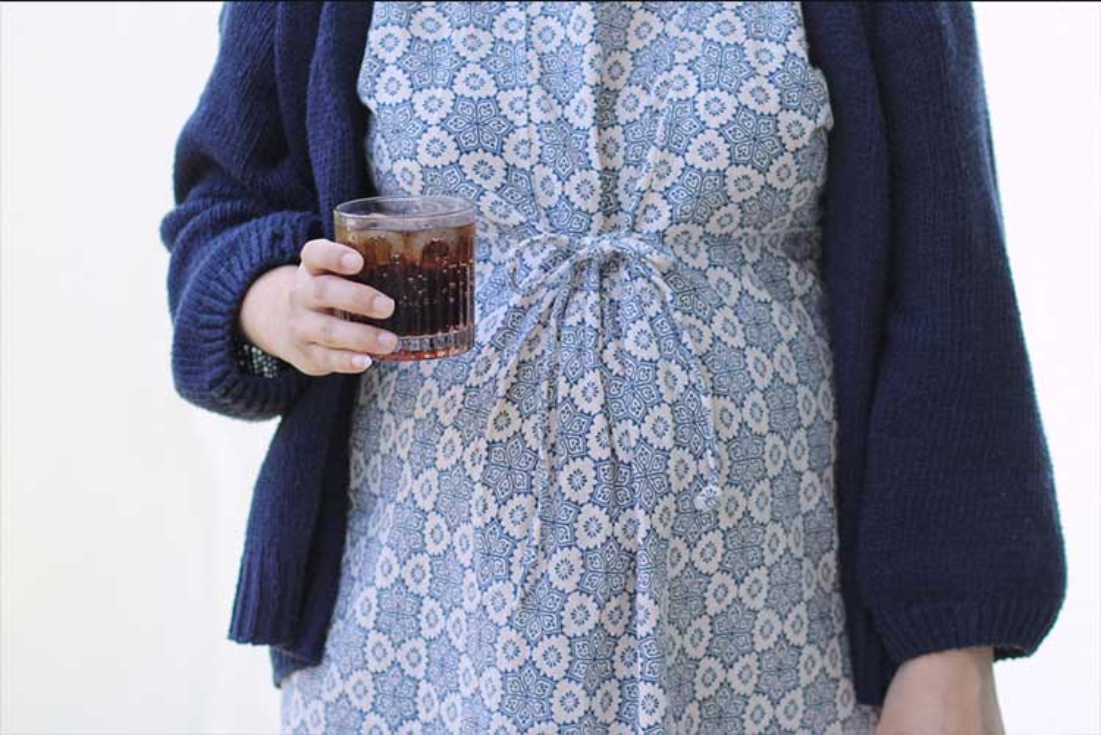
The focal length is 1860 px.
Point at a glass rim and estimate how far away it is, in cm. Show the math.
Location: (405, 216)
Edges: (333, 209), (473, 204)
Size in the image = √((473 - 333)² + (209 - 204)²) = 140 px
Physical size ≈ 8.0 cm
Depth = focal length × physical size / size in the image = 1860 × 8.0 / 140 = 106.3 cm
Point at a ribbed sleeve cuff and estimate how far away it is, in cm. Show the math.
Location: (219, 319)
Edges: (213, 410), (262, 217)
Size in the image = √((262 - 213)² + (410 - 217)²) = 199 px
Physical size ≈ 12.7 cm
Depth = focal length × physical size / size in the image = 1860 × 12.7 / 199 = 118.7 cm
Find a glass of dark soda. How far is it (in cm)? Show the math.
Location: (416, 269)
Edges: (389, 197), (448, 355)
Size in the image = √((448 - 389)² + (355 - 197)²) = 169 px
Physical size ≈ 9.6 cm
Depth = focal length × physical size / size in the image = 1860 × 9.6 / 169 = 105.7 cm
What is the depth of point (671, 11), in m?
1.202
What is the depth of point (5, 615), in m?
1.381
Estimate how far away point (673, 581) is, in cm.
115.7
